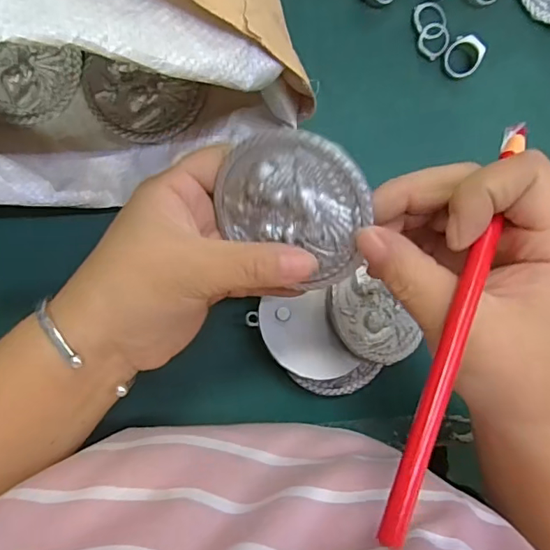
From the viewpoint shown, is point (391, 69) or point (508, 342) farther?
point (391, 69)

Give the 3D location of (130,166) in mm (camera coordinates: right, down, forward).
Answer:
(-89, -65, 305)

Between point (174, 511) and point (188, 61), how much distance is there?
181 millimetres

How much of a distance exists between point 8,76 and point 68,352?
184 mm

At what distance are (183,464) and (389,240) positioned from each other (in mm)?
134

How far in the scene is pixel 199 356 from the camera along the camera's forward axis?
31.8 cm

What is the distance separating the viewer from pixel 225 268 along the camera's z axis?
20.9 centimetres

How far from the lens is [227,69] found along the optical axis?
217 millimetres

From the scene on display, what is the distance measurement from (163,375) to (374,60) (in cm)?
24.4

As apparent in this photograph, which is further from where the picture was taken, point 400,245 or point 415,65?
point 415,65

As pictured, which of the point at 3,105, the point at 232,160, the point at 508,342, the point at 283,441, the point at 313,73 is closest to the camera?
the point at 508,342

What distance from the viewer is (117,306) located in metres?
0.203

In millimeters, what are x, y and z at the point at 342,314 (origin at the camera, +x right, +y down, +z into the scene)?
(38, 25, 303)

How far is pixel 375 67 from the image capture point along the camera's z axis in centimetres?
34.2

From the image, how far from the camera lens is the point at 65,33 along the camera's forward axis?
0.535 ft

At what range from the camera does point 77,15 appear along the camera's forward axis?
6.60 inches

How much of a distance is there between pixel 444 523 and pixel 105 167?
25.7 cm

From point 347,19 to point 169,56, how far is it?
0.187 meters

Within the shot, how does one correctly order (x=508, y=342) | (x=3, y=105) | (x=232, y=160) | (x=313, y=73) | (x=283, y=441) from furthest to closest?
(x=313, y=73) > (x=3, y=105) > (x=283, y=441) > (x=232, y=160) > (x=508, y=342)

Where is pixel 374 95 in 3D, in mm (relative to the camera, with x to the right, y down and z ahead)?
(63, -115, 342)

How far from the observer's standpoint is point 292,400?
32.9 centimetres

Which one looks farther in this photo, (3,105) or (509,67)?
(509,67)

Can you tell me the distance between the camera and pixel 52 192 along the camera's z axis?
10.66 inches
